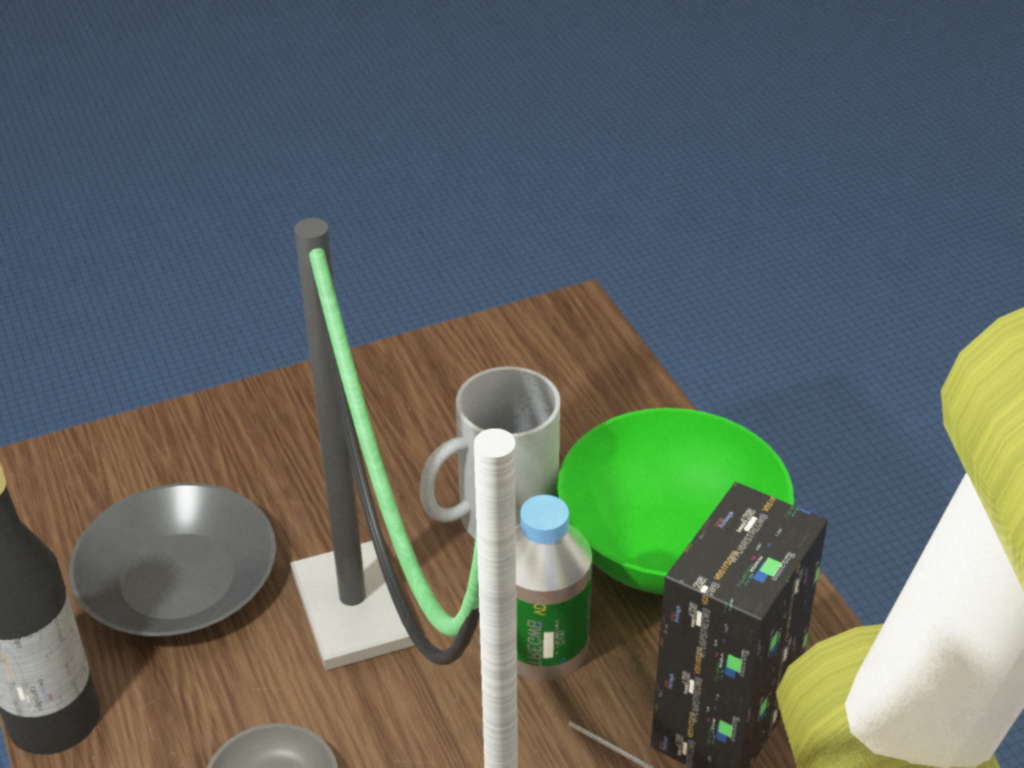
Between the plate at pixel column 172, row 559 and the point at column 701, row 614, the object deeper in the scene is the plate at pixel column 172, row 559.
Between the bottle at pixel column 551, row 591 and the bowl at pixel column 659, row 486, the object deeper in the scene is the bowl.
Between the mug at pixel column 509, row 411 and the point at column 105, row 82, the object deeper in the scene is the point at column 105, row 82.
